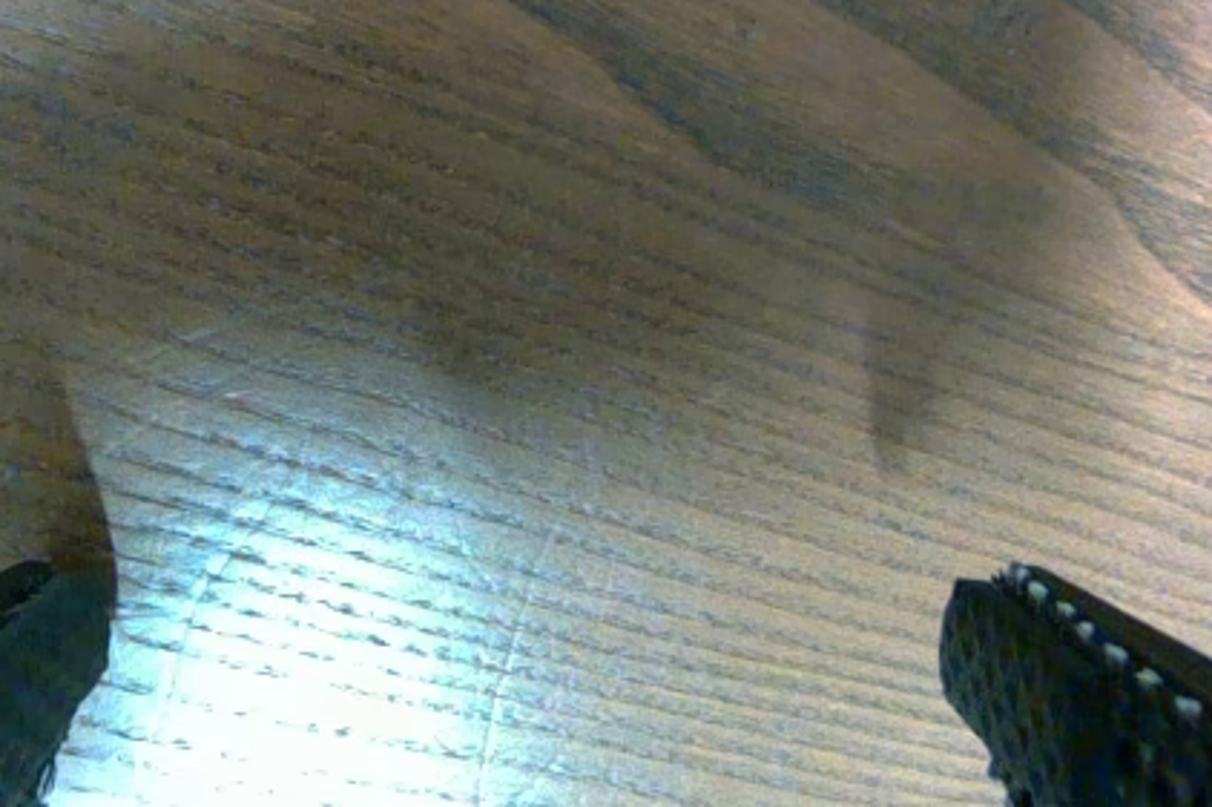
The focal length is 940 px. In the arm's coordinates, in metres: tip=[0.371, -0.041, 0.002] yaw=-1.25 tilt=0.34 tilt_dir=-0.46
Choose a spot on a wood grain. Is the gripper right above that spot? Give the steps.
Wood grain: at (572, 219)
Where the gripper would land: (498, 560)
Gap right in the picture ~ 0.008 m
Gap up in the picture ~ 0.039 m
Picture right, in the arm's axes = (cos(yaw), sin(yaw)) = (cos(-1.25), sin(-1.25)) = (0.315, -0.949)
Picture up, in the arm's axes = (-sin(yaw), cos(yaw)) = (0.949, 0.315)
Move = gap right * picture right + gap up * picture up = 0.008 * (0.315, -0.949) + 0.039 * (0.949, 0.315) = (0.040, 0.005) m
Target = tip + move = (0.371, -0.041) + (0.040, 0.005) = (0.411, -0.036) m
Distance to move = sqrt(0.040**2 + 0.005**2) = 0.040 m
Lined up (within 0.02 m)? 0.040 >= 0.02, so no
